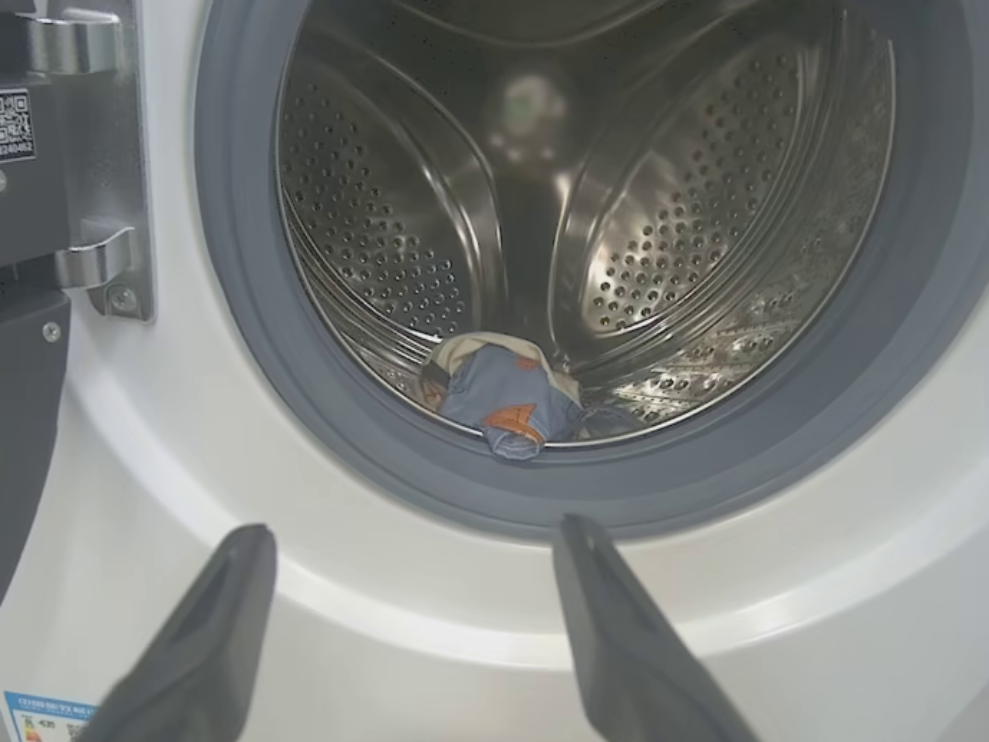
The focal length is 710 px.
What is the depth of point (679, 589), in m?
0.40
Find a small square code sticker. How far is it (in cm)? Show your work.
Pixel: (9, 101)
Opposite edges: (6, 90), (15, 160)
Apparent span = sqrt((15 - 6)**2 + (160 - 90)**2) = 71 px
Real span ~ 2.0 cm
Distance = focal length * real span / apparent span = 710 * 2.0 / 71 = 20.0 cm
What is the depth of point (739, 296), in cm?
64.5
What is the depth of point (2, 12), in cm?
20.2
